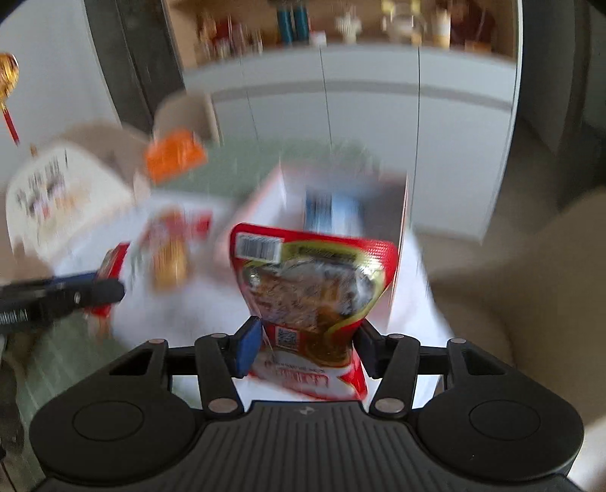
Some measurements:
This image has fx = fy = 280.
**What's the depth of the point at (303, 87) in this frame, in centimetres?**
~114.3 centimetres

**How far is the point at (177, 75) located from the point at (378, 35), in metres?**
~1.139 metres

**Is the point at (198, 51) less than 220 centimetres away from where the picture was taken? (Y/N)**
Y

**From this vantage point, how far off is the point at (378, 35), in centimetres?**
~99.6 centimetres

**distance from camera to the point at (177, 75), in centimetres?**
~129.8 centimetres

